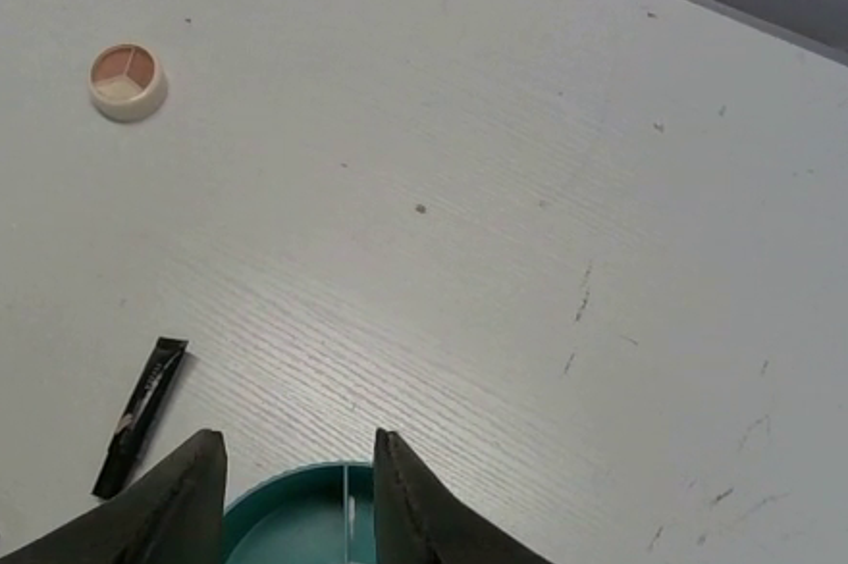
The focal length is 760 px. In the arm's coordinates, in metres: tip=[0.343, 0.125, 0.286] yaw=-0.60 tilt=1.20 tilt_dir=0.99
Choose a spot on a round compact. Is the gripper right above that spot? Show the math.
Round compact: at (126, 74)
Where the gripper would land: (338, 539)
Offset right in the picture ≈ -0.140 m
Offset up in the picture ≈ 0.293 m
Picture right, in the arm's axes = (cos(yaw), sin(yaw)) = (cos(-0.60), sin(-0.60)) = (0.825, -0.565)
Picture up, in the arm's axes = (-sin(yaw), cos(yaw)) = (0.565, 0.825)
Move = offset right × picture right + offset up × picture up = -0.140 × (0.825, -0.565) + 0.293 × (0.565, 0.825) = (0.050, 0.321) m
Target = tip + move = (0.343, 0.125) + (0.050, 0.321) = (0.393, 0.446) m
Distance to move = √(0.050² + 0.321²) = 0.325 m
Lined up (within 0.02 m)? 0.325 ≥ 0.02, so no
